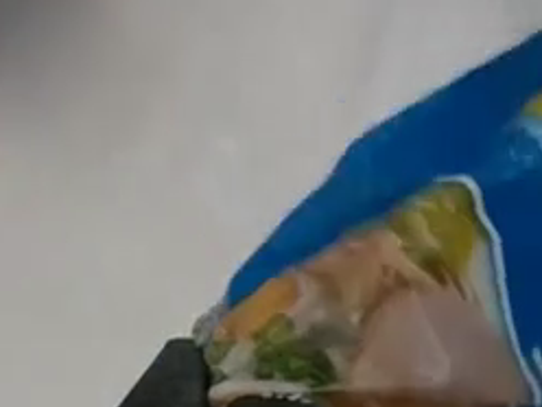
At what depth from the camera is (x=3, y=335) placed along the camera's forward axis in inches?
9.40

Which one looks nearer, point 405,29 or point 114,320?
point 114,320

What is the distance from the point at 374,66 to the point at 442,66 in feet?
0.075

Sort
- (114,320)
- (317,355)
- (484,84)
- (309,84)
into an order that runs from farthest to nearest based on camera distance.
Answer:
(309,84) → (114,320) → (484,84) → (317,355)

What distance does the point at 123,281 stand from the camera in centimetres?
24.3

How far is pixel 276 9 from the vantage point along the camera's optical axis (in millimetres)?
296

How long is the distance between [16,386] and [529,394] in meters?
0.176

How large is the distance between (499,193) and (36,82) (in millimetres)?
236

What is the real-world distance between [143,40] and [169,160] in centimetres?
6.4

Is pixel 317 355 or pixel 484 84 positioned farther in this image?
pixel 484 84

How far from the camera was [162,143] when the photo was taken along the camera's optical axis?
0.888 feet

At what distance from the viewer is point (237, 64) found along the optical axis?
11.20 inches

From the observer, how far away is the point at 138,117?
0.279 metres

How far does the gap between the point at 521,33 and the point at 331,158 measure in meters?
0.080

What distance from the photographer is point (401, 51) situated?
27.5 cm

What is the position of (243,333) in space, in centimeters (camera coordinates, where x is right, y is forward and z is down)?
(-0.4, 9.7, 1.8)

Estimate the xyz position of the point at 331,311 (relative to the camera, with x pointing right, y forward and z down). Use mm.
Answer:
(8, 99, 15)

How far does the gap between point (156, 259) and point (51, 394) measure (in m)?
0.059

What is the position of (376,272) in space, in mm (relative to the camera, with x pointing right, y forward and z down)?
(14, 103, 10)

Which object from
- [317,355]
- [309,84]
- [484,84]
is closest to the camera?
[317,355]

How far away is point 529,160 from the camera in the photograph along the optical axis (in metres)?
0.113

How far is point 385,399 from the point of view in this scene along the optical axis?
0.097 metres

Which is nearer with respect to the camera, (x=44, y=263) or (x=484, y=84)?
(x=484, y=84)
